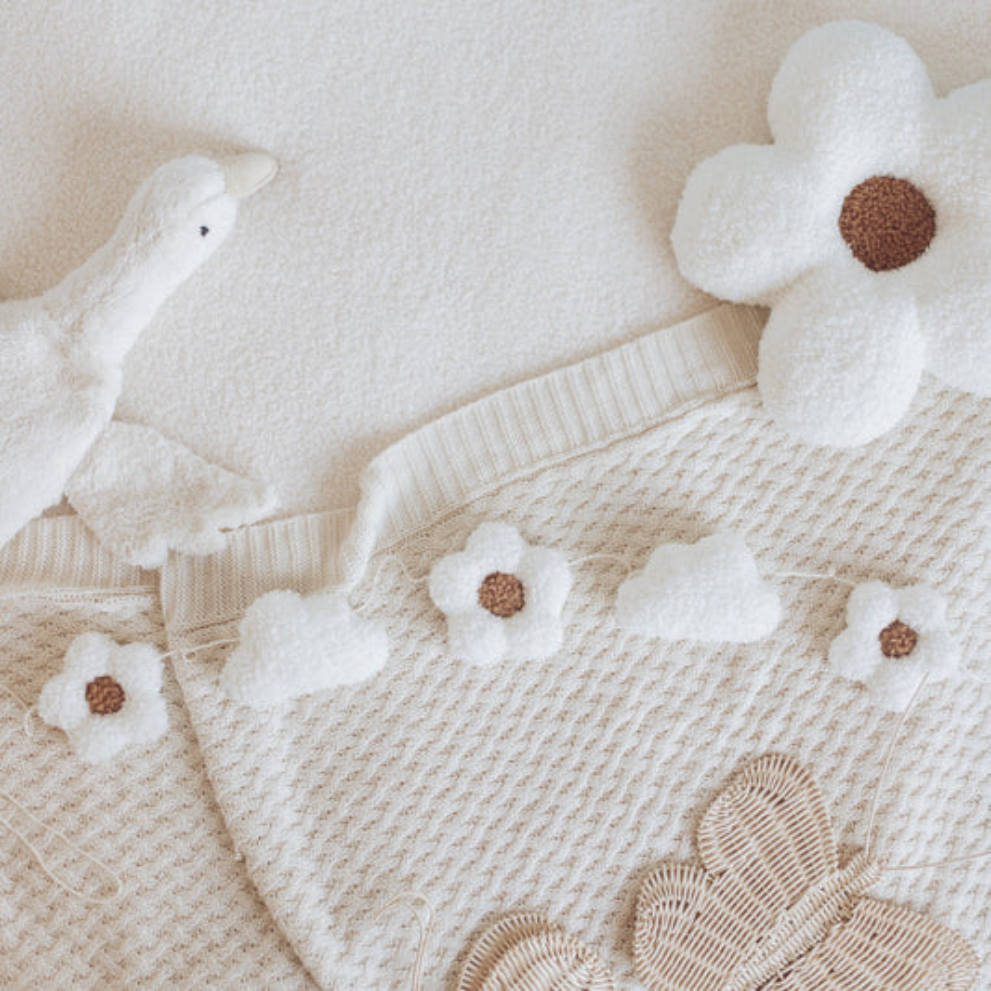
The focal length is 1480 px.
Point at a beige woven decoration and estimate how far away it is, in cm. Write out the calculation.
Location: (785, 906)
Edges: (655, 872), (975, 958)
Apparent size = √((975 - 655)² + (958 - 872)²) = 331 px
Physical size ≈ 21.0 cm
Depth = focal length × physical size / apparent size = 1480 × 21.0 / 331 = 93.9 cm
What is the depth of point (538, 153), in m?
0.977
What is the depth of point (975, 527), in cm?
95.3
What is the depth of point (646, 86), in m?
0.984
